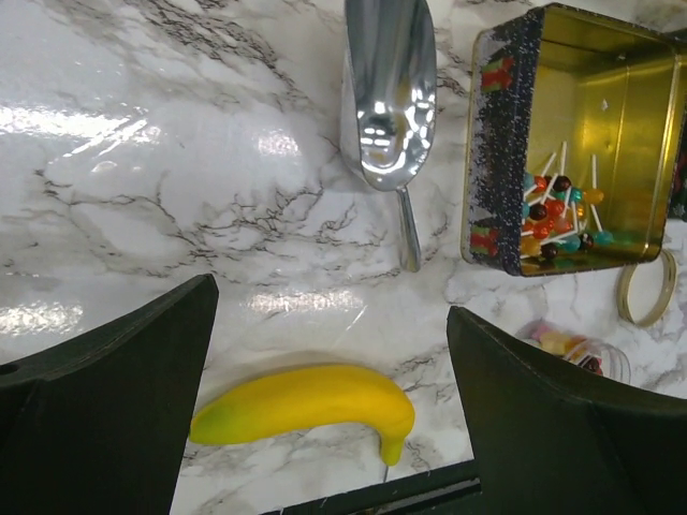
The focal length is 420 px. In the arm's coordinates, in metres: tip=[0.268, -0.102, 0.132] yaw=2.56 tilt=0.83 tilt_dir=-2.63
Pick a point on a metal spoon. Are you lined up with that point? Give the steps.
Metal spoon: at (390, 67)
Where the gripper would land if it went straight down: (248, 266)
Error right in the image ~ 0.065 m
Error up in the image ~ 0.109 m
Image right, in the arm's axes = (cos(yaw), sin(yaw)) = (cos(2.56), sin(2.56)) = (-0.836, 0.549)
Image up, in the arm's axes = (-sin(yaw), cos(yaw)) = (-0.549, -0.836)
Move = error right * image right + error up * image up = 0.065 * (-0.836, 0.549) + 0.109 * (-0.549, -0.836) = (-0.114, -0.055) m
New position = tip + move = (0.268, -0.102) + (-0.114, -0.055) = (0.154, -0.157) m
Length of the move = sqrt((-0.114)**2 + (-0.055)**2) = 0.127 m
Lined up (within 0.02 m)? 0.127 >= 0.02, so no
